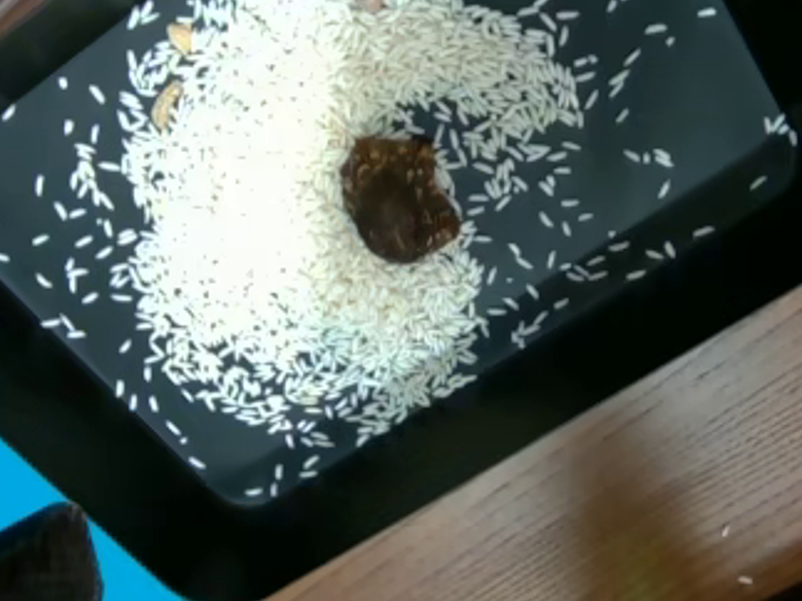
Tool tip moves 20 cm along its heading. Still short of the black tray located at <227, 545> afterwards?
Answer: no
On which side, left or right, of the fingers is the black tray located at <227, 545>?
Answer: left
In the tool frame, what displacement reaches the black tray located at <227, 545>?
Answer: left: 9.5 cm, down: 15.3 cm and forward: 15.7 cm
